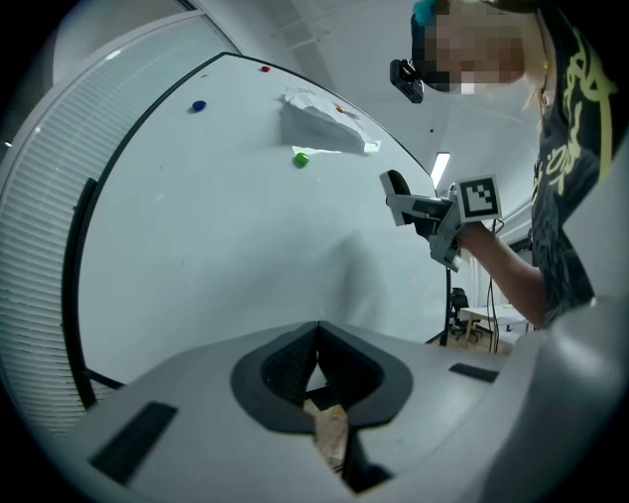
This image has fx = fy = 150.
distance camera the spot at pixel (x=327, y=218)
approx. 28.3 centimeters
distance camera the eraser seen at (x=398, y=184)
approx. 25.1 centimeters
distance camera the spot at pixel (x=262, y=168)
approx. 23.6 centimeters
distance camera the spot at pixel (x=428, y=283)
approx. 45.7 centimeters
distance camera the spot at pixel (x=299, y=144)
approx. 28.0 centimeters
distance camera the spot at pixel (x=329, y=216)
approx. 28.6 centimeters
